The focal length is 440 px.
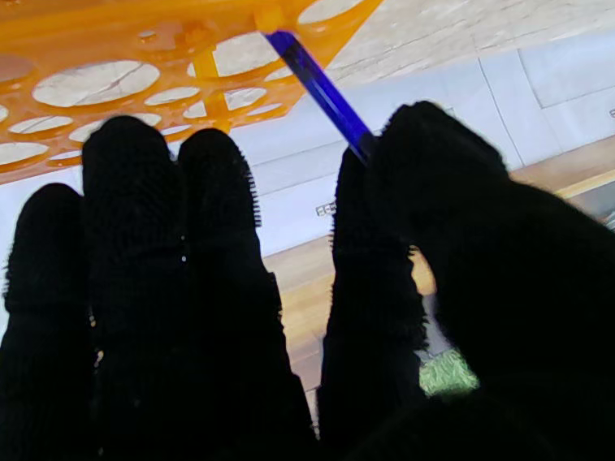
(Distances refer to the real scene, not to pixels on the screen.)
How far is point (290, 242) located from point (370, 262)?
26.0 cm

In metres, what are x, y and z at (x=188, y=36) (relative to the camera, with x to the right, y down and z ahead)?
(-0.025, -0.042, 0.090)

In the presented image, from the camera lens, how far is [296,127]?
1.257 feet

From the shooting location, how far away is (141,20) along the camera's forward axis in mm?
78

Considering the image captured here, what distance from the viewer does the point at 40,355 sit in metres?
0.092

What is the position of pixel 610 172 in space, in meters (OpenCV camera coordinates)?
(0.301, -0.060, 0.494)

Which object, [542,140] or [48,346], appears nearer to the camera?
[48,346]

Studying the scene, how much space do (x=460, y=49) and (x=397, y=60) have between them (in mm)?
67

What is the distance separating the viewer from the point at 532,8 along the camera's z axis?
33.8 centimetres

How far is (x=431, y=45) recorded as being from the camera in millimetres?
344

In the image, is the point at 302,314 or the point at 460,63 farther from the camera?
the point at 460,63

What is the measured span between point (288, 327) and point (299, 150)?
0.149 m

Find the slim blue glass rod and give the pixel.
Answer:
(321, 90)

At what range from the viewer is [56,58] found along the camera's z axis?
0.080 meters

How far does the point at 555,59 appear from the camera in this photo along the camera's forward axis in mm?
497

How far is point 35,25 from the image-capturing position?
7.0cm

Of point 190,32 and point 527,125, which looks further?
point 527,125
